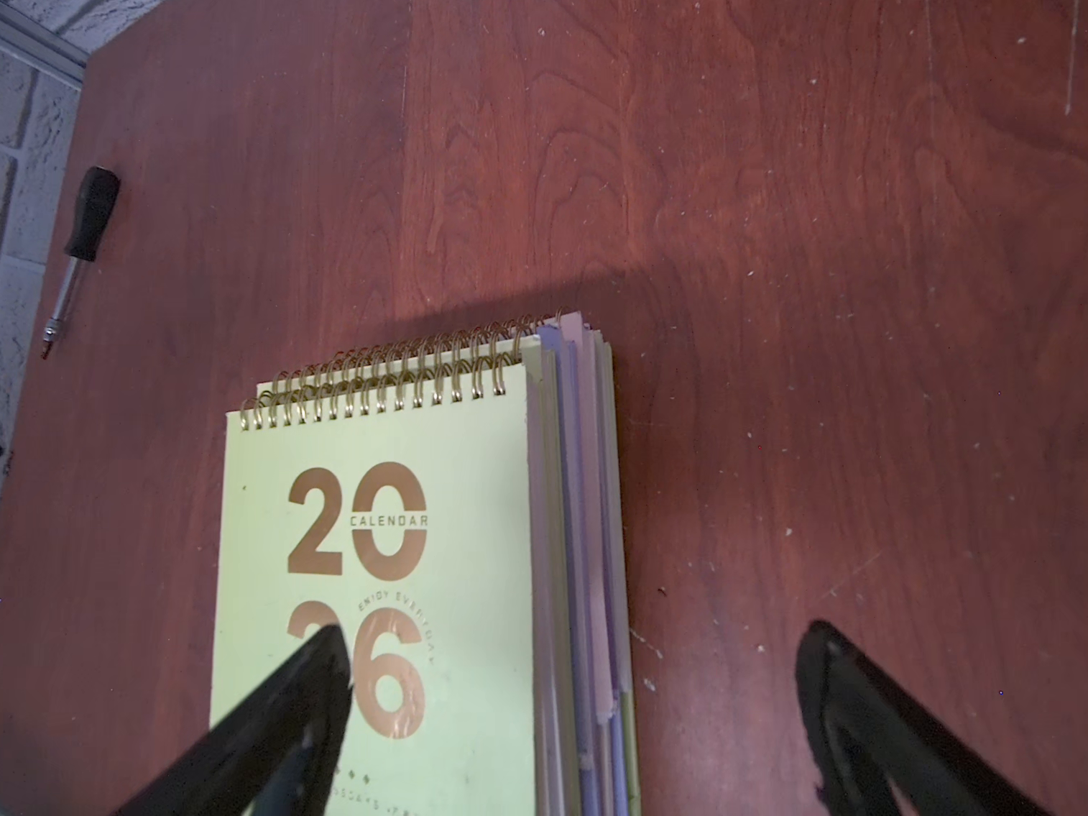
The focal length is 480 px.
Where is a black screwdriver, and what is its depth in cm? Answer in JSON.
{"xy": [100, 185], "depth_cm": 45.3}
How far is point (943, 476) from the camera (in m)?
0.16
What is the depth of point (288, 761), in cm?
7.8
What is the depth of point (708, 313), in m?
0.21
